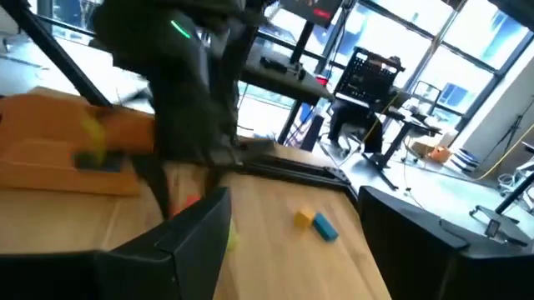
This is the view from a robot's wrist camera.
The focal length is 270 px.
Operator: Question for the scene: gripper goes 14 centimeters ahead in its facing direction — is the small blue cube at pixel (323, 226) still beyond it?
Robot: Yes.
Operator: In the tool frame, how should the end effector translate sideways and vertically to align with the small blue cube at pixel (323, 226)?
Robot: In gripper coordinates, pointing the fingers straight at the small blue cube at pixel (323, 226) calls for a shift of 3.3 inches to the right and 10.3 inches down.
